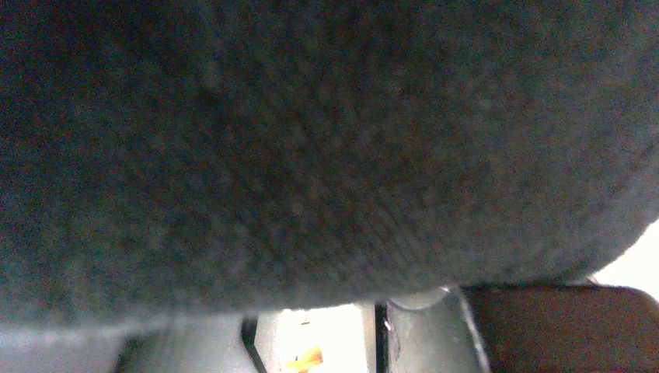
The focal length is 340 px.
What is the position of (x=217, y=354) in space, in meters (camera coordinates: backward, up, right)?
(-0.057, -0.028, -0.018)

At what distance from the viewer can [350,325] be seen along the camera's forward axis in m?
0.648

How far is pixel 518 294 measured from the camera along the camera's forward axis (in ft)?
0.107

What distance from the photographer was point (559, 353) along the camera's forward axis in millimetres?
29

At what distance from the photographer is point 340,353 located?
2.373ft

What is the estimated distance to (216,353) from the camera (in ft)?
0.184

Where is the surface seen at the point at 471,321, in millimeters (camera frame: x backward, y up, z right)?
(-32, -13, 14)

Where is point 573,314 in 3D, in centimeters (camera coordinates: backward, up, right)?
(-3.1, -1.2, 2.3)

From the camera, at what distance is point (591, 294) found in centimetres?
3.3

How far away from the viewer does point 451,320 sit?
0.121 feet

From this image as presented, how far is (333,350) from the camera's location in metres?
0.762
